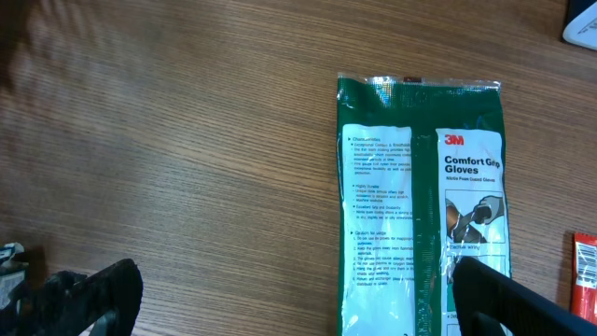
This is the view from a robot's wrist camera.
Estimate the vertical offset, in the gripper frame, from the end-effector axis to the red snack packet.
Down 4.3 in.
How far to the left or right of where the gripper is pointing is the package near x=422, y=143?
Right 3.7 in.
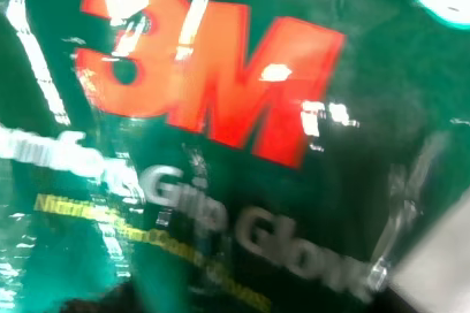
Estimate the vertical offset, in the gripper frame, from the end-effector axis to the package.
Up 1.2 in.
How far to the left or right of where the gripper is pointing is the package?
Left 0.6 in.
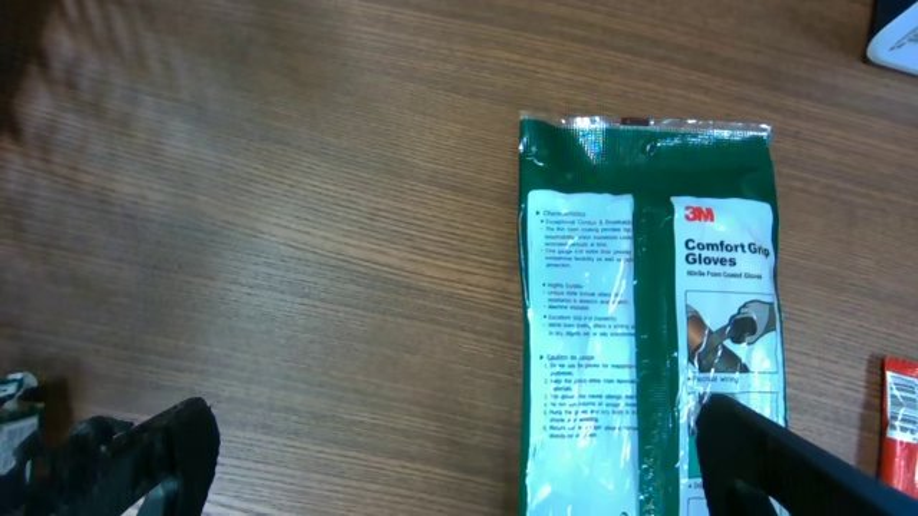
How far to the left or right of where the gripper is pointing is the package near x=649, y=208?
Right 3.7 in.
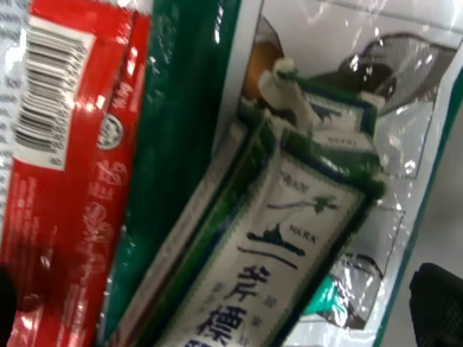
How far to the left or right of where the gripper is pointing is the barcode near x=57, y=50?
Left 1.4 in.
